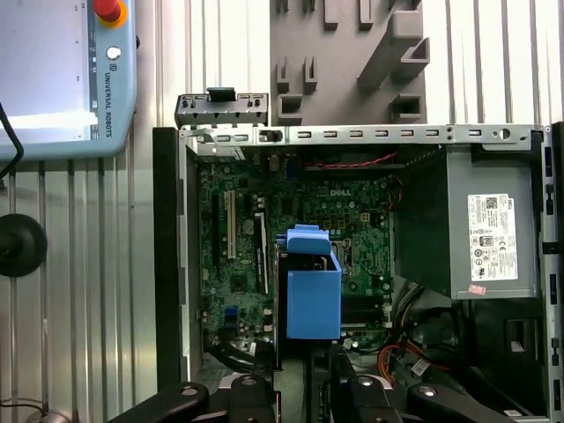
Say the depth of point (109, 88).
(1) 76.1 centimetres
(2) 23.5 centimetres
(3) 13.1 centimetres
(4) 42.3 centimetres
(4)
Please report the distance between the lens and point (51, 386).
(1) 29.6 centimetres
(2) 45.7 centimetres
(2)
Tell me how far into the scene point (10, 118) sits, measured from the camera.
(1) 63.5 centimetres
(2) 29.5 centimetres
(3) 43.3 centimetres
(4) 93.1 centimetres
(3)
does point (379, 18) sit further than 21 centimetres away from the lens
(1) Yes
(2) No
(1)
